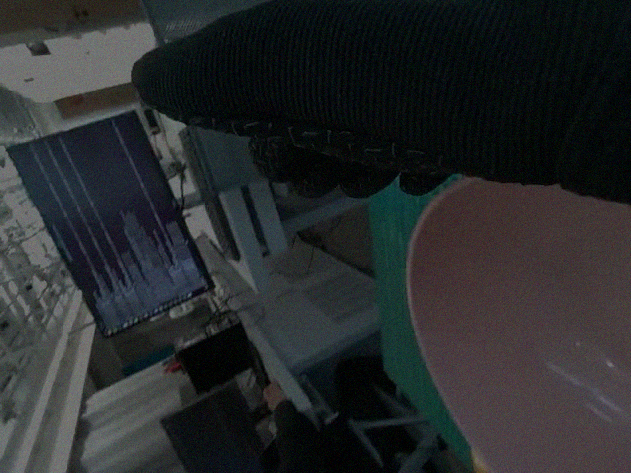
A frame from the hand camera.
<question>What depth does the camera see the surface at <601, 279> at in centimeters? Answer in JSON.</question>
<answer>{"estimate_cm": 19.0}</answer>
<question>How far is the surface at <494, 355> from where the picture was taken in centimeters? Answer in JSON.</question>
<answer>{"estimate_cm": 23.3}</answer>
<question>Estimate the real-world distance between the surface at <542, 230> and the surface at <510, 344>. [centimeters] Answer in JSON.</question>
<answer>{"estimate_cm": 7.4}</answer>
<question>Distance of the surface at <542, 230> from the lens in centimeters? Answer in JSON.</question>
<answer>{"estimate_cm": 19.9}</answer>
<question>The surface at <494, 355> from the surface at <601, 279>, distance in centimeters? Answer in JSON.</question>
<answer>{"estimate_cm": 7.3}</answer>
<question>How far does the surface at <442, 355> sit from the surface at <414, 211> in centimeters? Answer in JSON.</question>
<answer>{"estimate_cm": 17.5}</answer>
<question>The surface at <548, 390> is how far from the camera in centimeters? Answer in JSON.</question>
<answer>{"estimate_cm": 21.9}</answer>
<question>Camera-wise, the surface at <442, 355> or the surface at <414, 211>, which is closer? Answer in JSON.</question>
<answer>{"estimate": "surface at <442, 355>"}</answer>
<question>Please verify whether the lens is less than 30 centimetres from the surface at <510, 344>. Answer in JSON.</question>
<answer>{"estimate": true}</answer>
